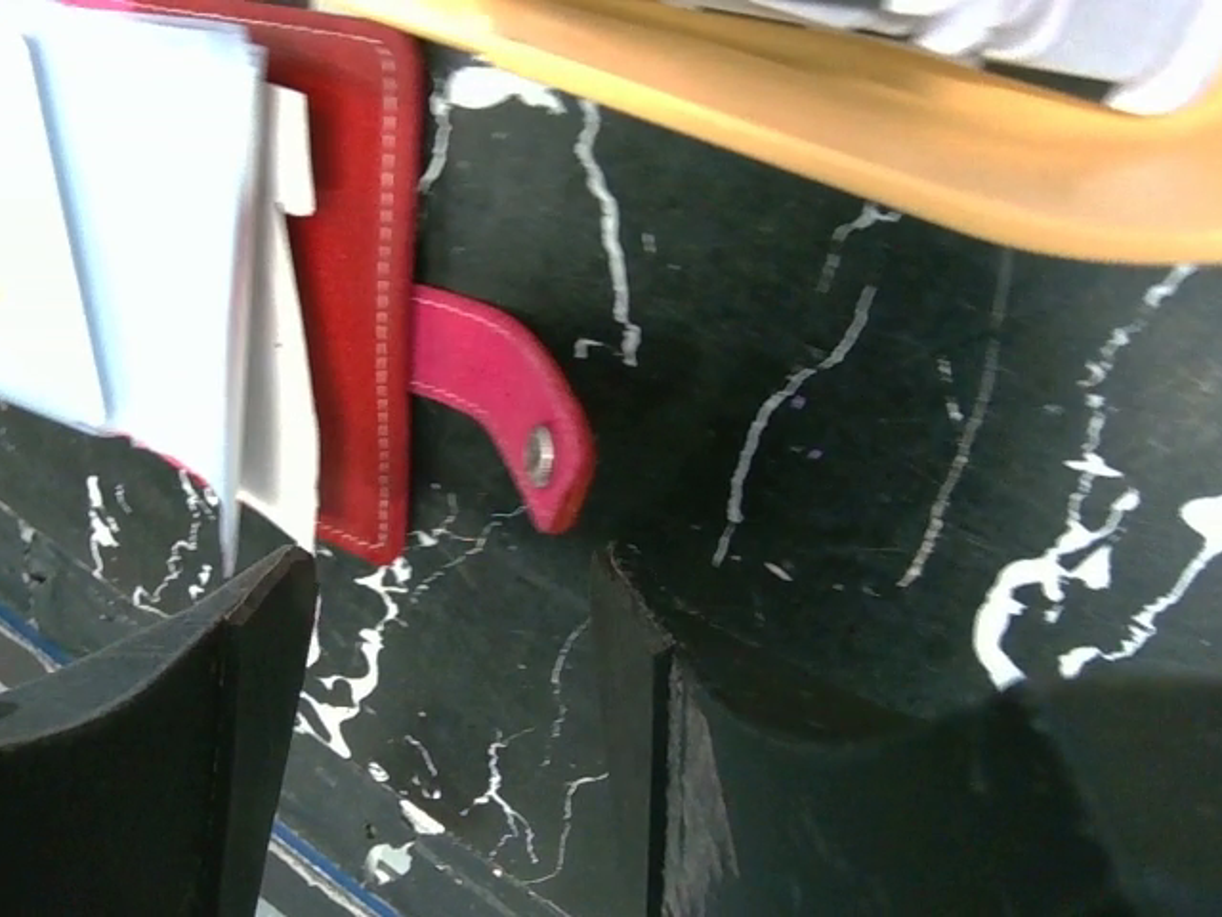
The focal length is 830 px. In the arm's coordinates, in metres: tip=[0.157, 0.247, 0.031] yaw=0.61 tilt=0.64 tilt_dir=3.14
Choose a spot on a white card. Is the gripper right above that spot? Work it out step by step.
White card: at (285, 421)
Spot straight below the gripper: (501, 512)
Gap right in the image ≈ -0.041 m
Gap up in the image ≈ 0.015 m
Image right, in the arm's axes = (cos(yaw), sin(yaw)) = (cos(0.61), sin(0.61)) = (0.820, 0.573)
Image up, in the arm's axes = (-sin(yaw), cos(yaw)) = (-0.573, 0.820)
Move = gap right × image right + gap up × image up = -0.041 × (0.820, 0.573) + 0.015 × (-0.573, 0.820) = (-0.042, -0.011) m
New position = tip + move = (0.157, 0.247) + (-0.042, -0.011) = (0.115, 0.236) m
Length of the move = √((-0.042)² + (-0.011)²) = 0.043 m
Lined up (within 0.02 m)? 0.043 ≥ 0.02, so no
